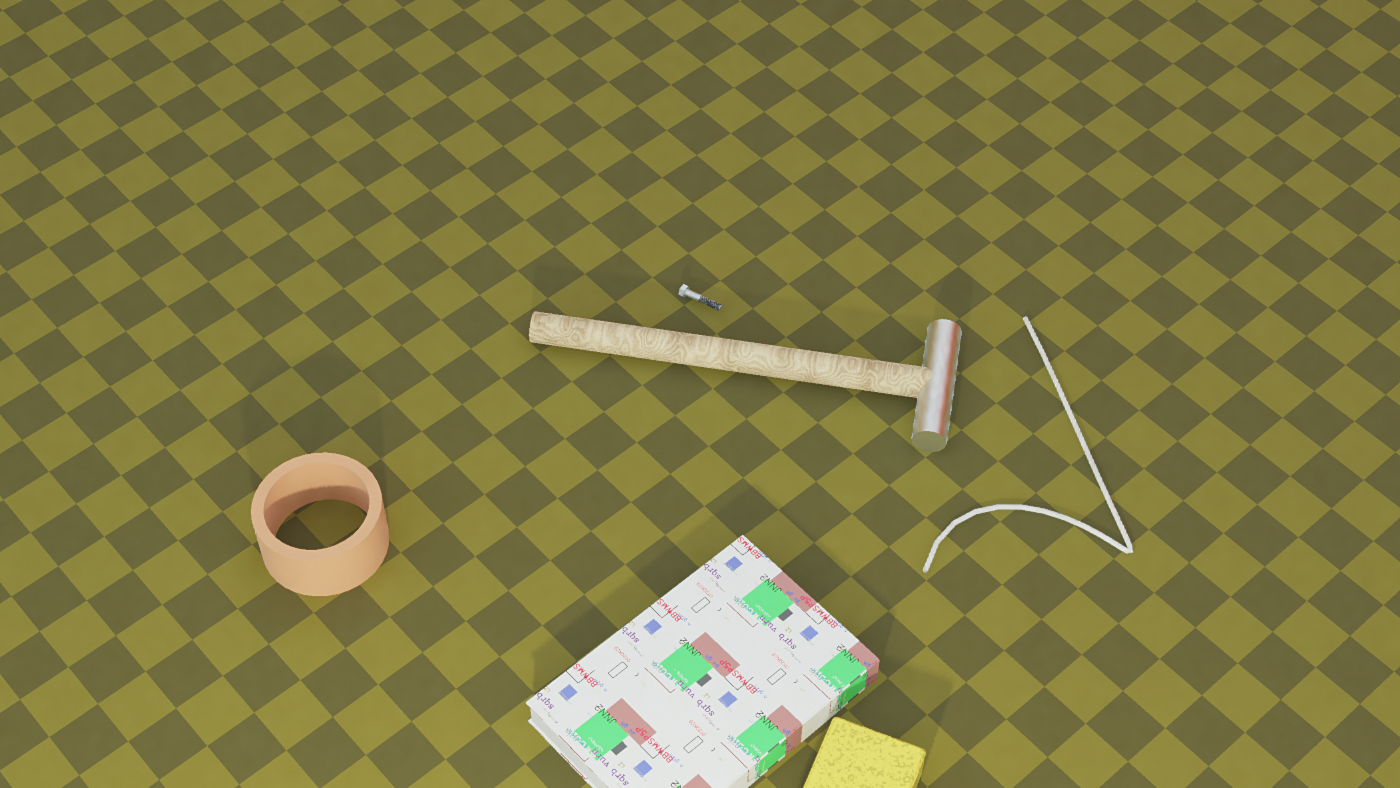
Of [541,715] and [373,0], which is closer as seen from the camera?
[541,715]

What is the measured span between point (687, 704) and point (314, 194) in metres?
0.587

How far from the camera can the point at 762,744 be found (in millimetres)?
1423

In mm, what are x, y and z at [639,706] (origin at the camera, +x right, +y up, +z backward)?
(-41, -214, -1440)

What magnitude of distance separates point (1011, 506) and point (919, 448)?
85 millimetres

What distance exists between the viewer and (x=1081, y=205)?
5.763 ft

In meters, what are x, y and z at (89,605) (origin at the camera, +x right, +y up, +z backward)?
(-0.441, -0.153, -1.518)

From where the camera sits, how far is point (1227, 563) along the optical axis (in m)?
1.544

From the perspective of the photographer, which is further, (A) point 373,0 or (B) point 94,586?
(A) point 373,0

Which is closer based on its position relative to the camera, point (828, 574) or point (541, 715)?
point (541, 715)

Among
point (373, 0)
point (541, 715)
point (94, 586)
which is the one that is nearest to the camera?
point (541, 715)

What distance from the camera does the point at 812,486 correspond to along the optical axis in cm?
158.4

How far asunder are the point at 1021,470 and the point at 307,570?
0.537m

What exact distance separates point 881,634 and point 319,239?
0.580 metres

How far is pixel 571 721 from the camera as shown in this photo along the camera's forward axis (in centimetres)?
143.3

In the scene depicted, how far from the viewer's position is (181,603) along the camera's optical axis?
1519 millimetres

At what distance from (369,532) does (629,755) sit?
251mm

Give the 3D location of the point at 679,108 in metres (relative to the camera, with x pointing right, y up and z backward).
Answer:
(-0.018, 0.248, -1.822)

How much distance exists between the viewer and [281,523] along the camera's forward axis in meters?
1.561

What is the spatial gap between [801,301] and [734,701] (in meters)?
0.384

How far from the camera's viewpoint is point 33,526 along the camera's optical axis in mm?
1558

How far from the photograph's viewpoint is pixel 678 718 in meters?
1.435

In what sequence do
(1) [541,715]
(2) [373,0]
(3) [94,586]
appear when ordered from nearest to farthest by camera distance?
(1) [541,715]
(3) [94,586]
(2) [373,0]
